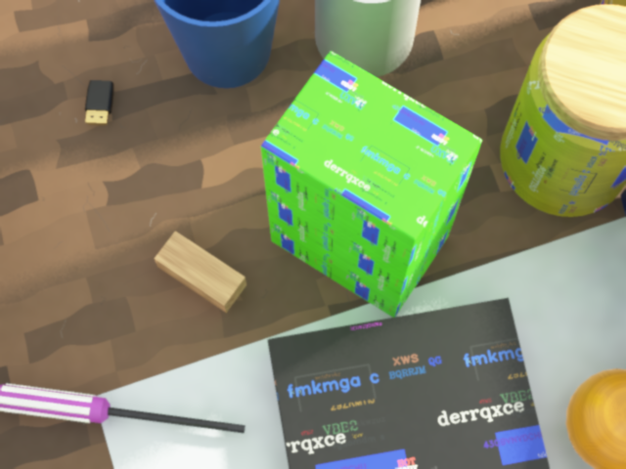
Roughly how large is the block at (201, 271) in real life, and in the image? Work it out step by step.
Real size ≈ 5.7 cm
Edges: (163, 246), (238, 296)
Size in the image = √((238 − 163)² + (296 − 246)²) = 90 px
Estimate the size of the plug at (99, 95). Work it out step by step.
Real size ≈ 3.1 cm
Edges: (96, 124), (101, 80)
Size in the image = √((101 − 96)² + (124 − 80)²) = 44 px
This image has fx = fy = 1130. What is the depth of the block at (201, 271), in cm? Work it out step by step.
Depth = focal length × real size / size in the image = 1130 × 5.7 / 90 = 71.6 cm
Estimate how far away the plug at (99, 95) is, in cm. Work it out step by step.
Depth = focal length × real size / size in the image = 1130 × 3.1 / 44 = 79.6 cm
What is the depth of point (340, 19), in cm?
70.4
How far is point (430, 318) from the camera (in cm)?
69.1
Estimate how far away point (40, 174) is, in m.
0.747
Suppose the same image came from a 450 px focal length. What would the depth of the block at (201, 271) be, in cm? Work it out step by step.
Depth = focal length × real size / size in the image = 450 × 5.7 / 90 = 28.5 cm
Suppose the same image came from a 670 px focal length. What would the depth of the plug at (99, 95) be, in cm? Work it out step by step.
Depth = focal length × real size / size in the image = 670 × 3.1 / 44 = 47.2 cm
